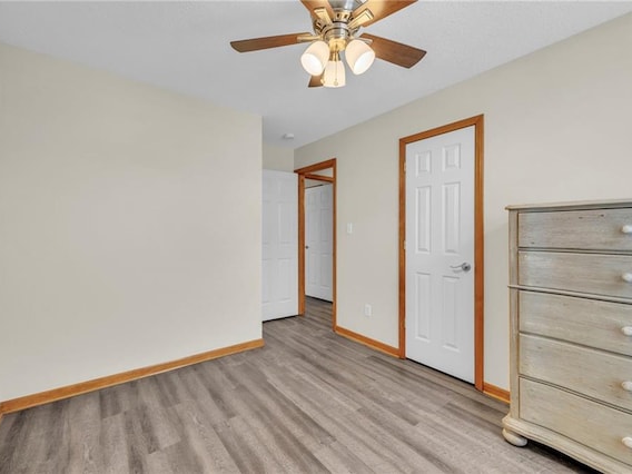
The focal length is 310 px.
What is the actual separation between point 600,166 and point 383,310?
2.00 metres

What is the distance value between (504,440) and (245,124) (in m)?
3.23

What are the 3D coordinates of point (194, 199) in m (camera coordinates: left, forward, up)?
(1.13, 2.78, 0.35)

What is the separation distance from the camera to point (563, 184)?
202 centimetres

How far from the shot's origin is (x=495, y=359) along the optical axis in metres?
2.33

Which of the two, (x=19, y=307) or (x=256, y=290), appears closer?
(x=19, y=307)

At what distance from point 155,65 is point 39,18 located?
654 millimetres

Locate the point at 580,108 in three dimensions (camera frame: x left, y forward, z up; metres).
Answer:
(-1.61, 1.95, 0.79)

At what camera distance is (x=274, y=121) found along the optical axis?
134 inches

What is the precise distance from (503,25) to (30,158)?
10.4ft

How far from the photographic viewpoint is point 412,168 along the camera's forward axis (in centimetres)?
290

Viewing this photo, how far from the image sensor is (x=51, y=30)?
1.82 m

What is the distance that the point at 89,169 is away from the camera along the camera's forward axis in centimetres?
227

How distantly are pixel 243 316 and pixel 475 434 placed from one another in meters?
2.13

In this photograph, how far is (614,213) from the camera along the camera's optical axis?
1481mm

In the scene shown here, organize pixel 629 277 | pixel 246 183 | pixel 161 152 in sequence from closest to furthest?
pixel 629 277
pixel 161 152
pixel 246 183

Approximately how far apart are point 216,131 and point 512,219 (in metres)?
2.54

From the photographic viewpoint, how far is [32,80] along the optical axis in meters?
2.05

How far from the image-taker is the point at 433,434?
1869mm

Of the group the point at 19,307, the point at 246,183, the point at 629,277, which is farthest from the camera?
the point at 246,183

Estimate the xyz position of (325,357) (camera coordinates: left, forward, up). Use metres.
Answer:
(-0.08, 2.95, -1.16)

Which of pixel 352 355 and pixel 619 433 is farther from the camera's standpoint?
pixel 352 355

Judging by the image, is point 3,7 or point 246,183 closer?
point 3,7
